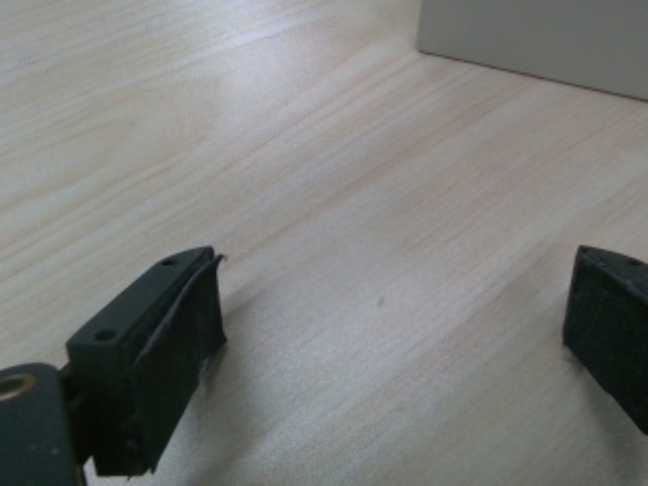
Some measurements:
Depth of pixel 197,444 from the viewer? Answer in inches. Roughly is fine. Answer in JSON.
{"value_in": 4}
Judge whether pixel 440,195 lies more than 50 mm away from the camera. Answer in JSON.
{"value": true}
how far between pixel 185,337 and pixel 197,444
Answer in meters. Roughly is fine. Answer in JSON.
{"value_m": 0.03}
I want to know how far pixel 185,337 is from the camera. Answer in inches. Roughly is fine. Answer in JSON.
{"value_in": 3}
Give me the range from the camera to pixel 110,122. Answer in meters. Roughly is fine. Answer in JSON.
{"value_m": 0.14}
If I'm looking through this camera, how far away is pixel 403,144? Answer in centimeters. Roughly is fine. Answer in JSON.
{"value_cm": 13}
